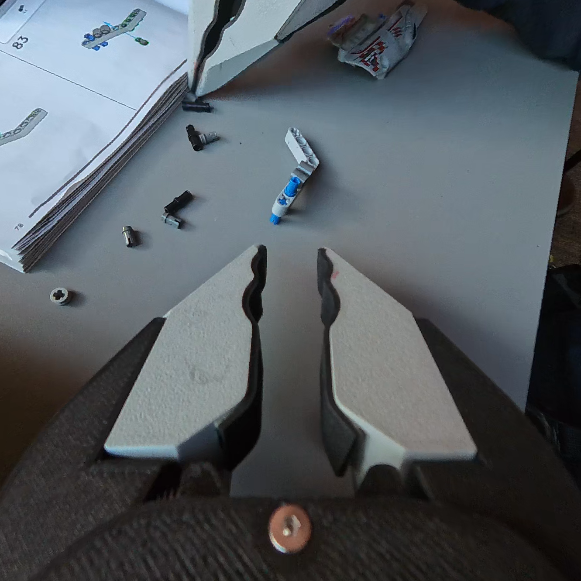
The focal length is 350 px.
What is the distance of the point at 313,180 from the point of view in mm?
204

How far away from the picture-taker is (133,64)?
0.208 metres

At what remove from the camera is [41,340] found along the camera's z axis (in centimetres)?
15.5

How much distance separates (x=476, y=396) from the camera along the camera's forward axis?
0.074 metres

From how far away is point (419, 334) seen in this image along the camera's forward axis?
0.090 m

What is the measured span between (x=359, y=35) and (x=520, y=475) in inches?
10.59

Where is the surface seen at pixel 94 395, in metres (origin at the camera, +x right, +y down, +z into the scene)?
(-0.041, 0.022, 0.074)

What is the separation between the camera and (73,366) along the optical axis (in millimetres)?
152

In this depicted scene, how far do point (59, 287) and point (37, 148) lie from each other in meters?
0.082

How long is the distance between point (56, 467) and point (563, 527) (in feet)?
0.271

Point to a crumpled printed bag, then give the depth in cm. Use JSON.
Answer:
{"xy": [378, 42], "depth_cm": 23.5}

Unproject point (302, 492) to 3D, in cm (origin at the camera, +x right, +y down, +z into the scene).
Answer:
(0.5, 8.1, 14.4)

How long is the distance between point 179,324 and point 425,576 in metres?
0.071

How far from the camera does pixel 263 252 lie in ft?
0.413

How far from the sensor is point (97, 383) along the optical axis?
0.251 ft

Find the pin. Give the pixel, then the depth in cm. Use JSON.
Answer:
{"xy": [196, 107], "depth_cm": 21.0}
